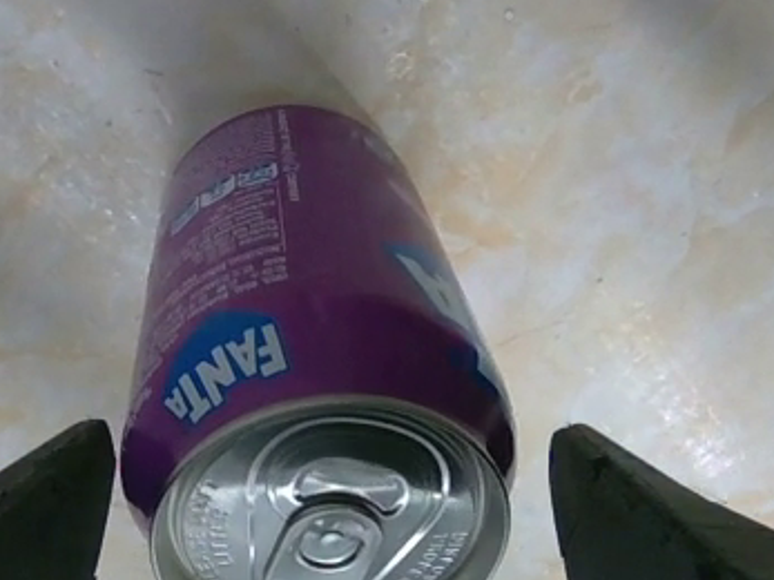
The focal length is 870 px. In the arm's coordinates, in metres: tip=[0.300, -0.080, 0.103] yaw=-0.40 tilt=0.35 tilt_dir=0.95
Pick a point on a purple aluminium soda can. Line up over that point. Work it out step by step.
Purple aluminium soda can: at (320, 436)
Going straight down, the gripper lands at: (333, 448)
Offset right in the image ≈ -0.004 m
Offset up in the image ≈ 0.019 m
Image right, in the arm's axes = (cos(yaw), sin(yaw)) = (cos(-0.40), sin(-0.40)) = (0.921, -0.389)
Image up, in the arm's axes = (-sin(yaw), cos(yaw)) = (0.389, 0.921)
Move = offset right × image right + offset up × image up = -0.004 × (0.921, -0.389) + 0.019 × (0.389, 0.921) = (0.004, 0.019) m
New position = tip + move = (0.300, -0.080) + (0.004, 0.019) = (0.304, -0.061) m
Length of the move = √(0.004² + 0.019²) = 0.019 m
Lined up before moving (within 0.02 m)? 0.019 < 0.02, so yes
